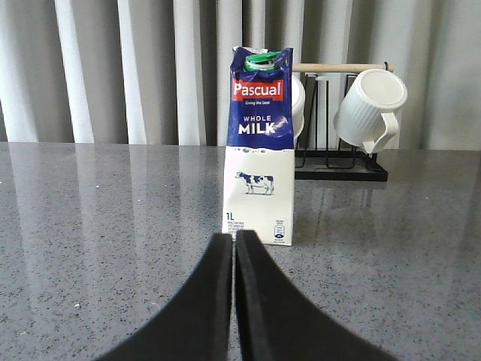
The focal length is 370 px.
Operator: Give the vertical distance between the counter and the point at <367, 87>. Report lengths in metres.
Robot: 0.145 metres.
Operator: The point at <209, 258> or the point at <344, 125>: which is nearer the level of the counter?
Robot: The point at <344, 125>.
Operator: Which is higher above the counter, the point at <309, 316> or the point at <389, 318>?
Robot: The point at <309, 316>.
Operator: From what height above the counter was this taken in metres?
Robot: 0.202 metres.
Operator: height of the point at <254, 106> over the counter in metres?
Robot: 0.148 metres.
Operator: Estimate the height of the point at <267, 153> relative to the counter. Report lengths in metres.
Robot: 0.105 metres.
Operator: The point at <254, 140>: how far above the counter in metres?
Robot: 0.117 metres.
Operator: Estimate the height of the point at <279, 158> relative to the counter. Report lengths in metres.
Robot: 0.099 metres.
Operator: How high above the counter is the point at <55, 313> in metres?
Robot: 0.000 metres.
